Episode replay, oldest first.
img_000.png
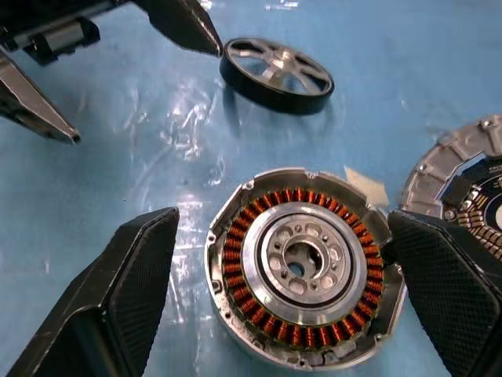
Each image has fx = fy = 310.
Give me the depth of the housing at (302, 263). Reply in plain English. The depth is 15.5 cm.
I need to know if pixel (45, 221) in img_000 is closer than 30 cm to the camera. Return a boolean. True
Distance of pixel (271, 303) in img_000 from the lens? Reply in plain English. It's 13.1 cm away.
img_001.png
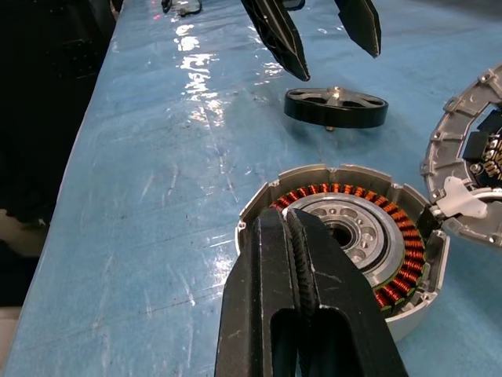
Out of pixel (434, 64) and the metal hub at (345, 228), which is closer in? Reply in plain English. The metal hub at (345, 228) is closer to the camera.
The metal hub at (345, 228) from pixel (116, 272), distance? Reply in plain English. 13.6 cm or so.
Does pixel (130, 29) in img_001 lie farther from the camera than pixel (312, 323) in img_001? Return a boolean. True
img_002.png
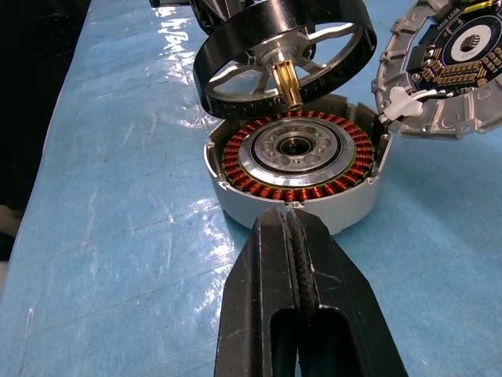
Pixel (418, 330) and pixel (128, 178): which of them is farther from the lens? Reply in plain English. That would be pixel (128, 178).
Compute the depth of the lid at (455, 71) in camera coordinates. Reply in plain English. I'd estimate 13.4 cm.
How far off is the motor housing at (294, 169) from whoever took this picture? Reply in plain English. Roughly 15.1 cm from the viewpoint.
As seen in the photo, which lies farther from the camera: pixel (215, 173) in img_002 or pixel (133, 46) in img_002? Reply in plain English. Pixel (133, 46) in img_002 lies farther out.
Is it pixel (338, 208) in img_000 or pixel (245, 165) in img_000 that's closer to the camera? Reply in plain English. Pixel (338, 208) in img_000 is the nearer one.
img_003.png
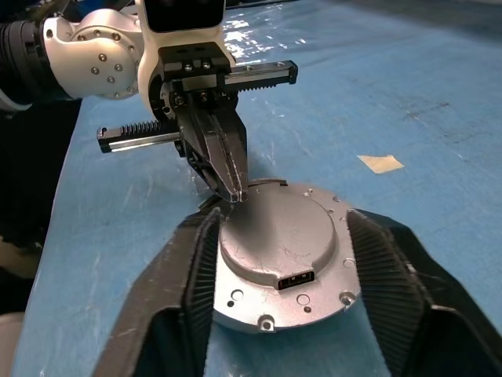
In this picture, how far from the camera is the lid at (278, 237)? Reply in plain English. Roughly 15.5 cm from the viewpoint.
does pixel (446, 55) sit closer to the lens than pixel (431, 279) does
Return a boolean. False
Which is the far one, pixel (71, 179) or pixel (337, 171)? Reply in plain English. Pixel (71, 179) is further away.
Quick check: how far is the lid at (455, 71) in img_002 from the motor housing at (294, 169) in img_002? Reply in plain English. Approximately 8.2 cm.
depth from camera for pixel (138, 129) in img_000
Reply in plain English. Depth: 21.9 cm.
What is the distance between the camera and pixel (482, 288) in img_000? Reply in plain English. I'd estimate 6.2 cm.
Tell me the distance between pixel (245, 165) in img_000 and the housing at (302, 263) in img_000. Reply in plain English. Roughly 8.4 cm.
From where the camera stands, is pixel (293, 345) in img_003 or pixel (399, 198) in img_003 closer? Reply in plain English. It looks like pixel (293, 345) in img_003 is nearer.
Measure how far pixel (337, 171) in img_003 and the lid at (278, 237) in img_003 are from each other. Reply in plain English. My estimate is 12.6 cm.
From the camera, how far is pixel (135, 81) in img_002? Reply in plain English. Around 32.8 cm.
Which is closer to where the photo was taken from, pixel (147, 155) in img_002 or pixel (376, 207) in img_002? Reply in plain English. The nearer one is pixel (376, 207) in img_002.
